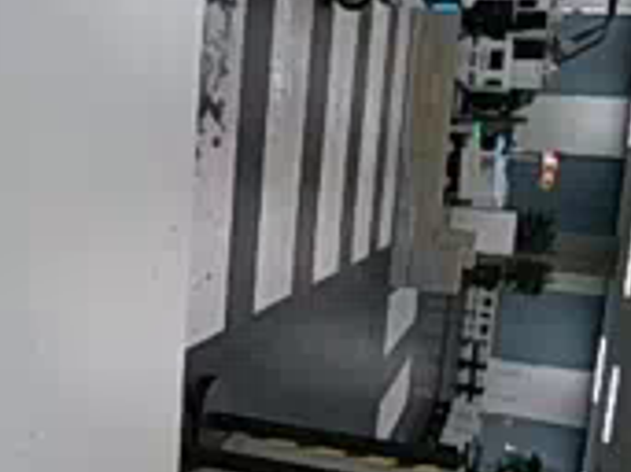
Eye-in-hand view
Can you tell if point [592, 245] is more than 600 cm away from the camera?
Yep
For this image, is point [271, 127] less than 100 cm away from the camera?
Nope
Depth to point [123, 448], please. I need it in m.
0.550 m
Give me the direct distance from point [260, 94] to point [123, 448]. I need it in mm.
2601 mm
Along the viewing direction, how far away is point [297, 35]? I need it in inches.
135.7 in
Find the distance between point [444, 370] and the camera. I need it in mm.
12878 mm
